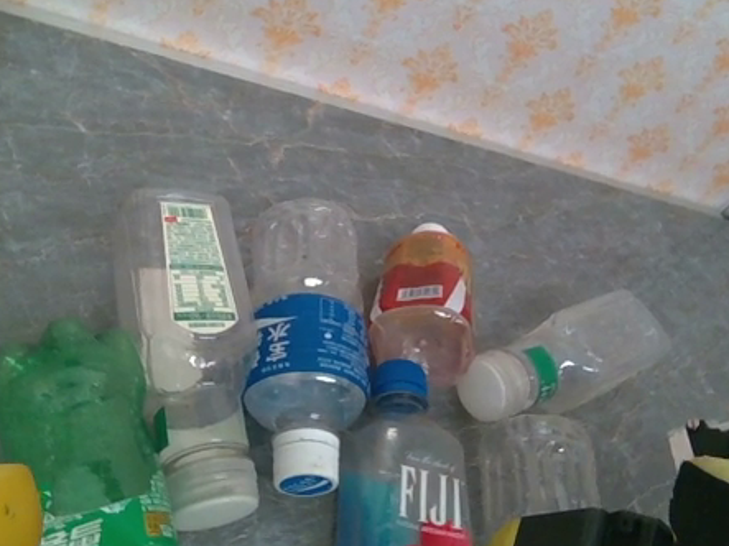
* **closer to viewer the Fiji bottle at (x=400, y=535) vs pixel (x=673, y=231):** Fiji bottle at (x=400, y=535)
* **pixel (x=58, y=415) depth from viewpoint (cm):** 24.4
* **lens-to-pixel (x=627, y=275) distance (cm):** 59.8
